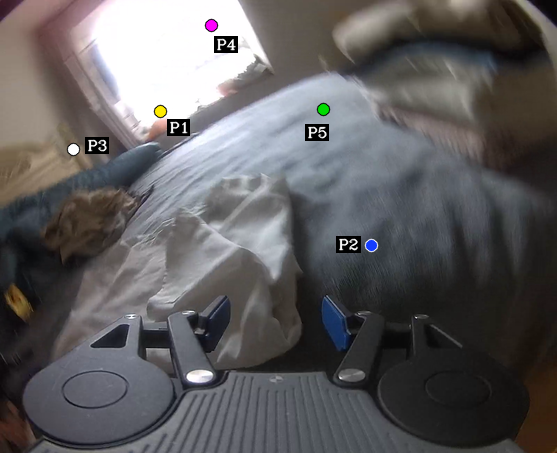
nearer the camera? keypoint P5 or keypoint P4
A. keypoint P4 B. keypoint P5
B
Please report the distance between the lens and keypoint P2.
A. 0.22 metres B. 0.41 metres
A
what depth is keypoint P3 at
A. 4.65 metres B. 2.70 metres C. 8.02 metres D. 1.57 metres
D
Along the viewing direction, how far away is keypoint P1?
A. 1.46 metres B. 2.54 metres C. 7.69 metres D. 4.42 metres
B
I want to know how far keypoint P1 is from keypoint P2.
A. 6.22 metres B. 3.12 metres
B
